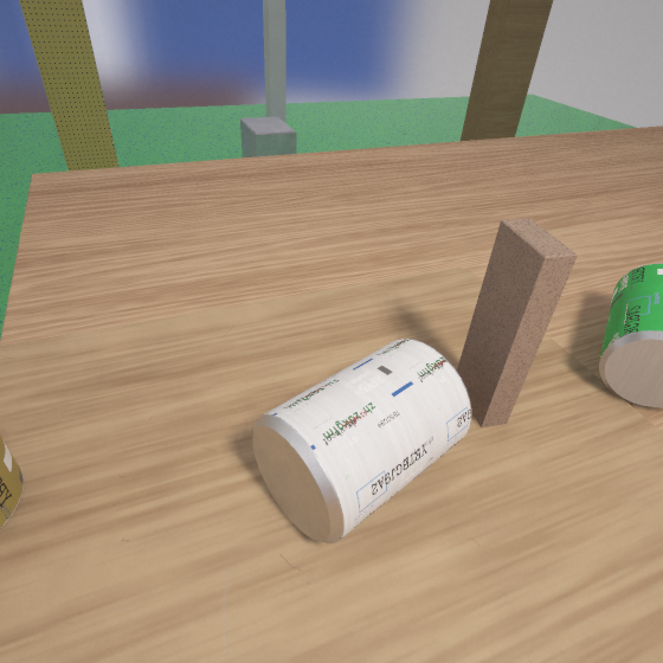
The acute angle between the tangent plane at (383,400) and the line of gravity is 74 degrees.
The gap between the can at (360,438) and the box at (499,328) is 3.5 cm.
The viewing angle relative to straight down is 52 degrees.
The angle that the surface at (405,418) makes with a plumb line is 52 degrees.
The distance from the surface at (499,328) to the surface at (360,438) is 12.4 cm.
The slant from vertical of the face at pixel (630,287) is 36 degrees.
